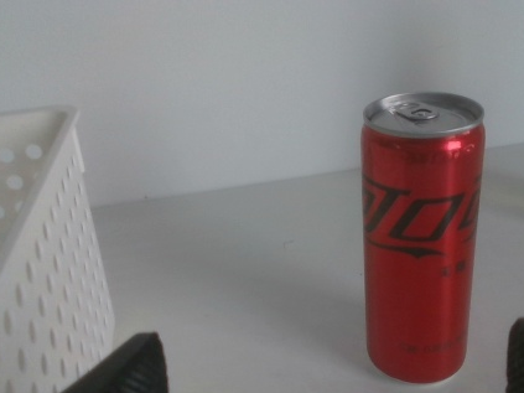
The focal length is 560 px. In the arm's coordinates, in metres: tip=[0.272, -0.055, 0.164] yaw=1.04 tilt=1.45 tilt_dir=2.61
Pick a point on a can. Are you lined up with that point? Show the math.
Can: pixel (421, 236)
Spot straight below the gripper: below the image
Error right in the image ≈ 0.040 m
Error up in the image ≈ 0.129 m
Image right, in the arm's axes = (cos(yaw), sin(yaw)) = (cos(1.04), sin(1.04)) = (0.506, 0.862)
Image up, in the arm's axes = (-sin(yaw), cos(yaw)) = (-0.862, 0.506)
Move = error right × image right + error up × image up = 0.040 × (0.506, 0.862) + 0.129 × (-0.862, 0.506) = (-0.091, 0.100) m
Goal = tip + move = (0.272, -0.055) + (-0.091, 0.100) = (0.181, 0.045) m
Distance to move = √((-0.091)² + 0.100²) = 0.135 m
Lined up (within 0.02 m)? 0.135 ≥ 0.02, so no
